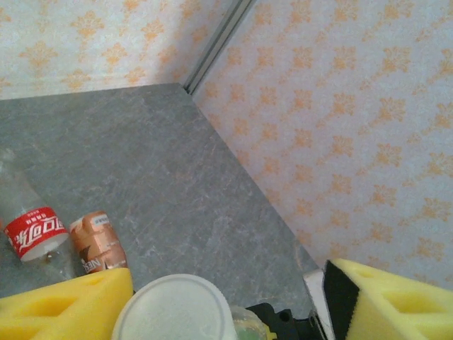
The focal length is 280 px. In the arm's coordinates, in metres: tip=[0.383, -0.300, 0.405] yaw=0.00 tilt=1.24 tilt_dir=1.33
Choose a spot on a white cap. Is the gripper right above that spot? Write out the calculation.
White cap: at (175, 312)
Where the gripper would land: below the image
Offset right in the image ≈ -0.015 m
Offset up in the image ≈ -0.013 m (measured in the arm's xy plane; from this camera angle, the point appears above the landing spot)
Image right, in the arm's axes = (cos(yaw), sin(yaw)) = (cos(0.00), sin(0.00)) = (1.000, 0.000)
Image up, in the arm's axes = (-sin(yaw), cos(yaw)) = (0.000, 1.000)
Move = offset right · image right + offset up · image up = -0.015 · (1.000, 0.000) + (-0.013) · (0.000, 1.000) = (-0.015, -0.013) m
Target = tip + move = (0.383, -0.300) + (-0.015, -0.013) = (0.368, -0.313) m
Distance to move = √((-0.015)² + (-0.013)²) = 0.01985 m
Lined up (within 0.02 m)? 0.01985 < 0.02, so yes
